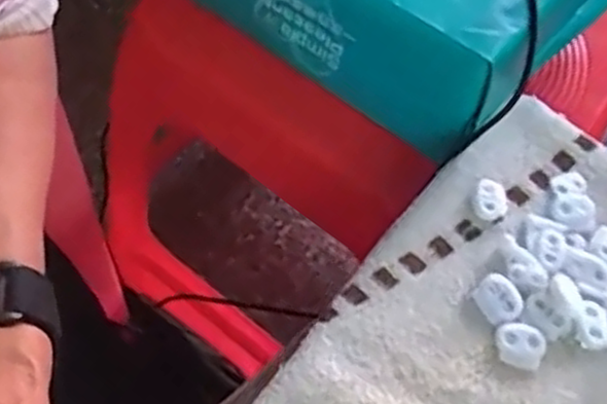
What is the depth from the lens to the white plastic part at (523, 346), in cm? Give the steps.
Edges: (494, 344), (546, 344)
Physical size parallel to the image plane ≈ 2.4 cm
Apparent size = 546 - 494 = 52 px
Focal length ≈ 760 px
Depth = focal length × physical size / apparent size = 760 × 2.4 / 52 = 35.1 cm
